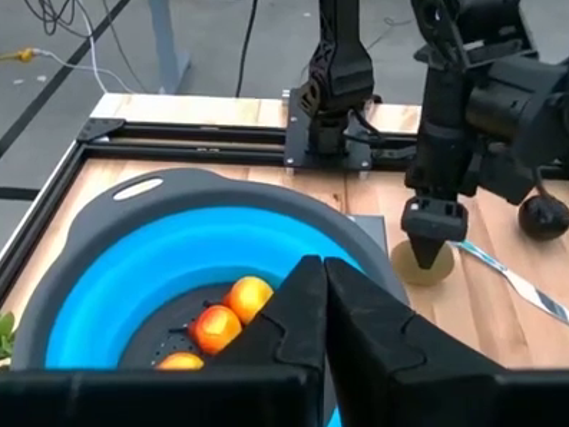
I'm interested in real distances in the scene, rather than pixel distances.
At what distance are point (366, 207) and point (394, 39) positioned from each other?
260.6 centimetres

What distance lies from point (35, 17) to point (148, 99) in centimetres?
282.5

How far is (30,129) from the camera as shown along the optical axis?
2180 millimetres

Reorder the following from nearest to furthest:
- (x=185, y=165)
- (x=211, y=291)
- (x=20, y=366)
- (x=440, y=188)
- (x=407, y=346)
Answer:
(x=407, y=346)
(x=20, y=366)
(x=211, y=291)
(x=440, y=188)
(x=185, y=165)

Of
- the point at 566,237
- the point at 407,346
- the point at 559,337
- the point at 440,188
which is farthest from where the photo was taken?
the point at 566,237

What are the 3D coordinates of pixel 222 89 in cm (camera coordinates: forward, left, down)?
(242.1, 32.5, -65.3)

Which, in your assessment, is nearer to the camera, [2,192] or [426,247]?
[426,247]

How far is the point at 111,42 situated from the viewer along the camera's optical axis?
9.131ft

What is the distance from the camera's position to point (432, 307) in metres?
0.518

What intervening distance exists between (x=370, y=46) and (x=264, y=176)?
2437mm

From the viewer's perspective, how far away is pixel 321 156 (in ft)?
2.205

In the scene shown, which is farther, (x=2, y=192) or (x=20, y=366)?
(x=2, y=192)

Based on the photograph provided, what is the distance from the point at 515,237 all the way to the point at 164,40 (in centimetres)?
204.8

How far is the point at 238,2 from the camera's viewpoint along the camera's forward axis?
3241mm

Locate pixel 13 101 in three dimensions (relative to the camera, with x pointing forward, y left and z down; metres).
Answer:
(2.355, 1.400, -0.581)

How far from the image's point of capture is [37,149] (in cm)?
207.4

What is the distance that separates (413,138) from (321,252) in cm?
47.2

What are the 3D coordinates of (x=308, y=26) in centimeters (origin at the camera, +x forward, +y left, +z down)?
(299.8, -15.8, -122.5)

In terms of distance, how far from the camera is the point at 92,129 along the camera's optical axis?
28.11 inches

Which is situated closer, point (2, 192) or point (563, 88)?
point (563, 88)

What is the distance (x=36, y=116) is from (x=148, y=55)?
74.4 cm

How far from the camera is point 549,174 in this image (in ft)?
2.224

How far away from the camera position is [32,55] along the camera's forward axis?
2.673 meters
